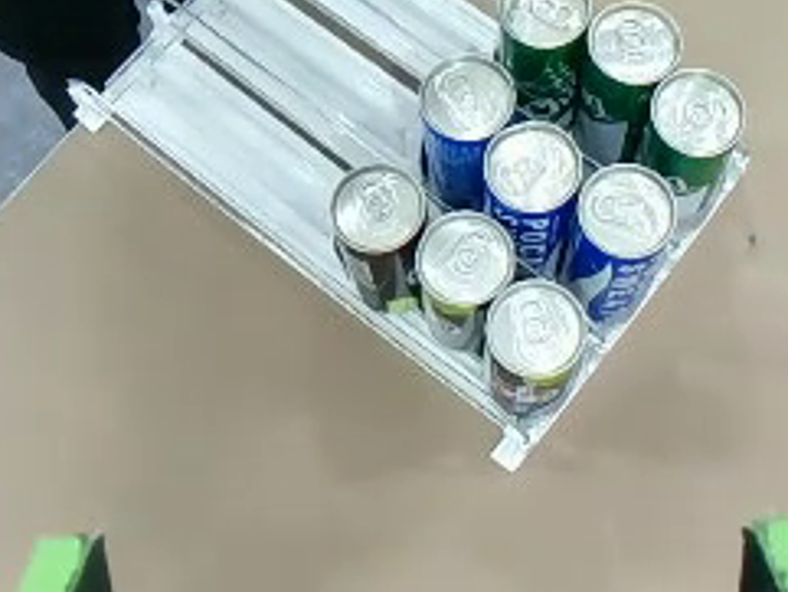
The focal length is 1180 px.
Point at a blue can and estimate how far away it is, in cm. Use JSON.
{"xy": [626, 207], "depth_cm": 59.7}
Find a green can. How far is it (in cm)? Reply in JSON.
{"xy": [544, 11], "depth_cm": 64.2}
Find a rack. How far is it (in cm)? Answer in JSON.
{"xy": [269, 83], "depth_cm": 78.3}
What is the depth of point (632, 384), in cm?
70.5
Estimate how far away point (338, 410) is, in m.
0.706
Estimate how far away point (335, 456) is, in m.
0.696
